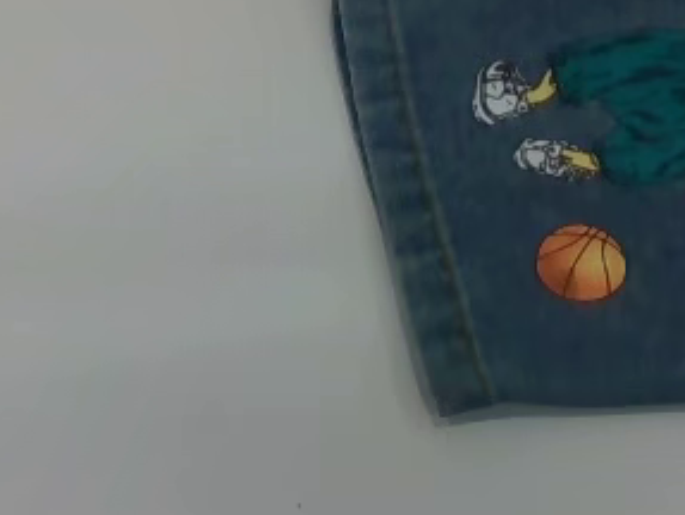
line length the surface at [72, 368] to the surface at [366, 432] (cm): 9.1
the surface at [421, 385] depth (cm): 43.6
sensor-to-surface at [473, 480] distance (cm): 41.9
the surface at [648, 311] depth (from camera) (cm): 44.2
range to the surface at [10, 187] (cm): 47.4
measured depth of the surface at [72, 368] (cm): 44.0
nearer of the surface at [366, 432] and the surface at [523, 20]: surface at [366, 432]
